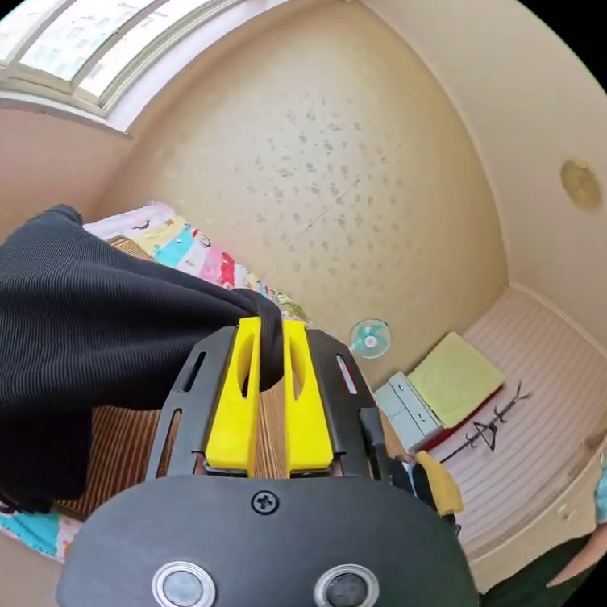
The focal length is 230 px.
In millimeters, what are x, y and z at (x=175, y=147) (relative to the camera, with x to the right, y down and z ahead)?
(-933, -1236, 1354)

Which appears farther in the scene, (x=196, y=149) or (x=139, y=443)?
(x=196, y=149)

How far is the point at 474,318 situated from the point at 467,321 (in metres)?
0.164

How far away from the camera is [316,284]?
210.9cm

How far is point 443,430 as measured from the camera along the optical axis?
2181 mm

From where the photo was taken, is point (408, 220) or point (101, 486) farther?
point (408, 220)

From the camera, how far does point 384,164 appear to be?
1.760 metres

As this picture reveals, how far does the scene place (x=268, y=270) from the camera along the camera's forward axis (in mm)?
1944

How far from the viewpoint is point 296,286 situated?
2.068m

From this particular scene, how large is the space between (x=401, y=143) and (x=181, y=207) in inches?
77.14

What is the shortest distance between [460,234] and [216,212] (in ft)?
8.377

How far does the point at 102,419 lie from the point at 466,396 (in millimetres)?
3167

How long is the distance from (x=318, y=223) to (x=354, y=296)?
798 millimetres

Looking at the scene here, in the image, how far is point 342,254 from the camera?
204.6cm

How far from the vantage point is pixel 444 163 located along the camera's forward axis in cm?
184.8

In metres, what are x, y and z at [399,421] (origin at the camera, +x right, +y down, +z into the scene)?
(1.224, 1.410, 2.472)

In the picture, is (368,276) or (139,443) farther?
(368,276)

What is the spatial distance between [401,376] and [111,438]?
3.147 meters

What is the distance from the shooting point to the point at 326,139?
158.7 cm

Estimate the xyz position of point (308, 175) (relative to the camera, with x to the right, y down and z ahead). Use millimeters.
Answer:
(59, -1024, 1689)

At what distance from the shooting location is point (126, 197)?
4.558 feet

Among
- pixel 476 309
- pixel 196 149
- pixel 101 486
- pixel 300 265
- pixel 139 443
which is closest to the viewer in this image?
pixel 101 486

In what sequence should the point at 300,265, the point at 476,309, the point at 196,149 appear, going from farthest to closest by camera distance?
the point at 476,309 → the point at 300,265 → the point at 196,149
